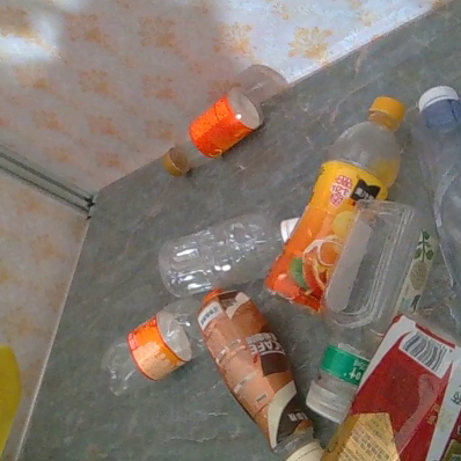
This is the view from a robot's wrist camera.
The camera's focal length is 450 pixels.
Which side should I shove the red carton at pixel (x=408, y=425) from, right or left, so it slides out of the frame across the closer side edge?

Left.

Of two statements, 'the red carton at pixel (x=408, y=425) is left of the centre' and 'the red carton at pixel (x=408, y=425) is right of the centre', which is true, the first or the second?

The second.

